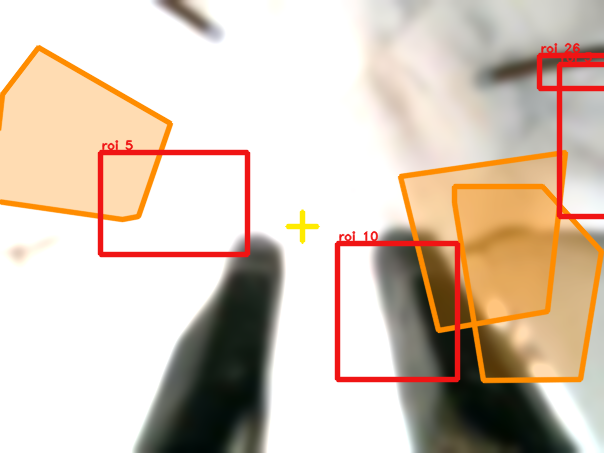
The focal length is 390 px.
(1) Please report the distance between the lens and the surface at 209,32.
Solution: Around 0.626 m
